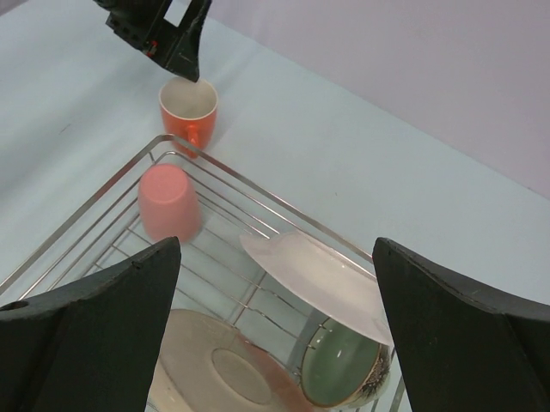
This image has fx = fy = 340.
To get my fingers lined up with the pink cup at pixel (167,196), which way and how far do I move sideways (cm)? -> From here, 12.3 cm left.
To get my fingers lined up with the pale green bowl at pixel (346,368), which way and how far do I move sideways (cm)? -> From here, 7.8 cm right.
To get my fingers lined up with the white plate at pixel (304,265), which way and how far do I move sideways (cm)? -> From here, 2.5 cm right.
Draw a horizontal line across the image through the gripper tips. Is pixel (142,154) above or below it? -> In the image, pixel (142,154) is above the gripper tips.
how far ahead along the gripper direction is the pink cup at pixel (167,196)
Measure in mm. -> The pink cup at pixel (167,196): 164 mm.
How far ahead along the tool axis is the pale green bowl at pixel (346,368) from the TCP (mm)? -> It's 16 mm.
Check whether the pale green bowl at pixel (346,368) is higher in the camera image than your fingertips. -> No.
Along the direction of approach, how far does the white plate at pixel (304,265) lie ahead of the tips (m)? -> 0.077 m along the approach axis.
